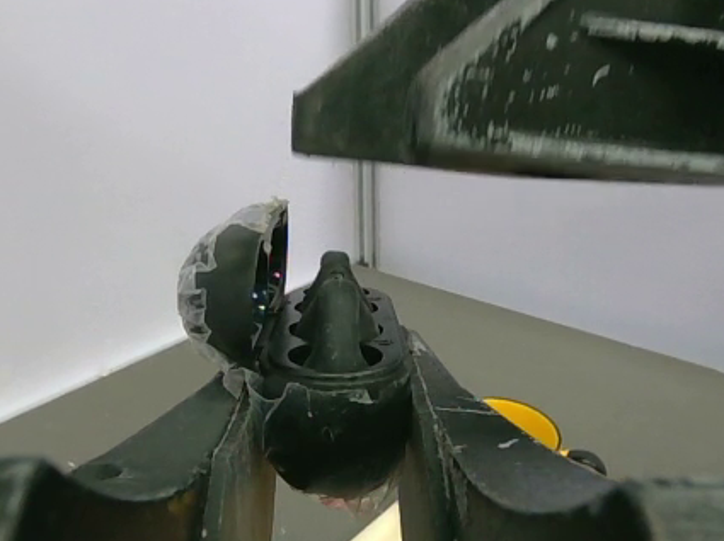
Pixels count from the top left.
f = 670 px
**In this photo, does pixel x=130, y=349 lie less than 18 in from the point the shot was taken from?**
no

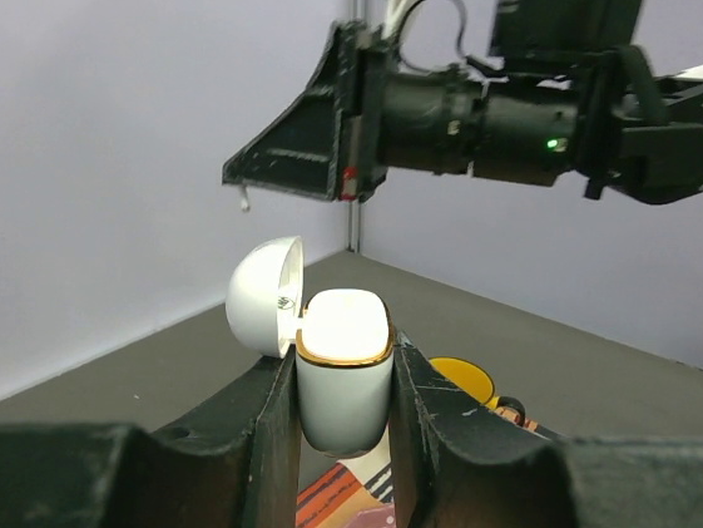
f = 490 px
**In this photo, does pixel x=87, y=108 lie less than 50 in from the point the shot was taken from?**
yes

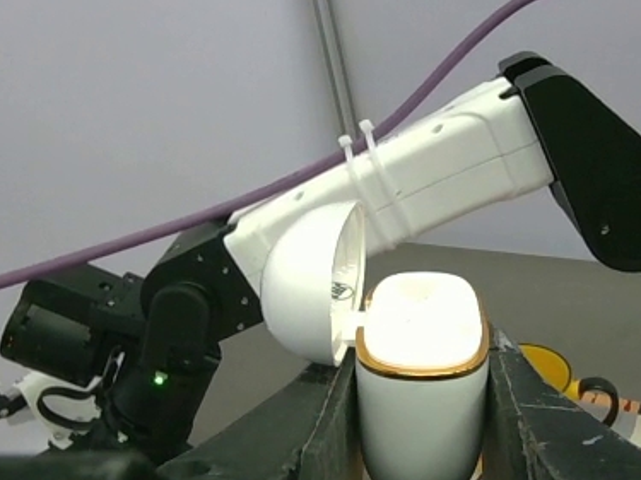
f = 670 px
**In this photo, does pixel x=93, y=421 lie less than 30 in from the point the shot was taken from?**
yes

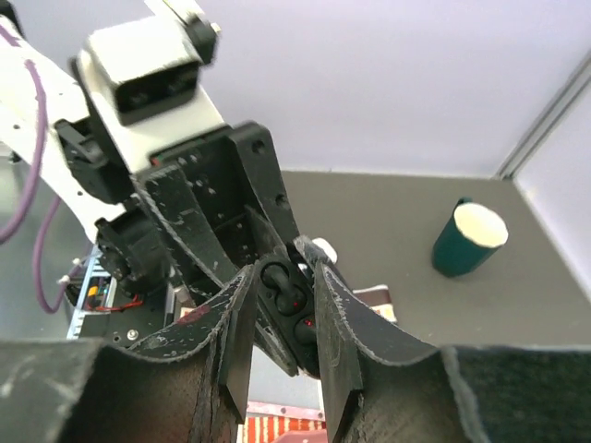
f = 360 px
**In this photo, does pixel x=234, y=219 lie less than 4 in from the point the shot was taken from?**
no

